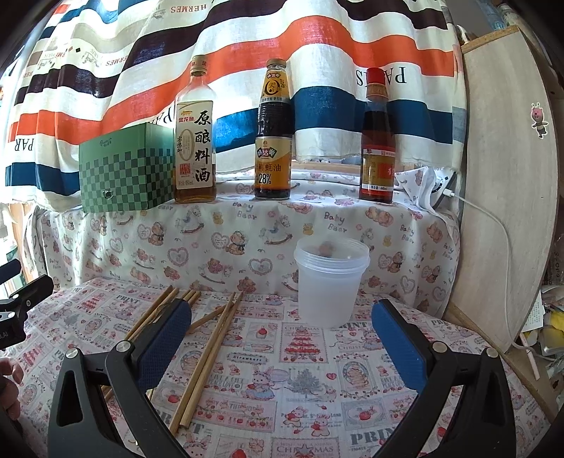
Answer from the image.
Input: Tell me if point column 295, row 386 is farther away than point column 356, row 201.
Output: Nope.
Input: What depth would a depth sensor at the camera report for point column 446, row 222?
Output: Somewhere near 28.3 cm.
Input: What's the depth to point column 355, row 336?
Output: Roughly 24.5 cm from the viewpoint.
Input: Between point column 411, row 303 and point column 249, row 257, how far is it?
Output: Around 29.2 cm.
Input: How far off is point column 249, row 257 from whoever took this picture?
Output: Roughly 32.2 cm.
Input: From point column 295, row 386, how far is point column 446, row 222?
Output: They're about 32.9 cm apart.
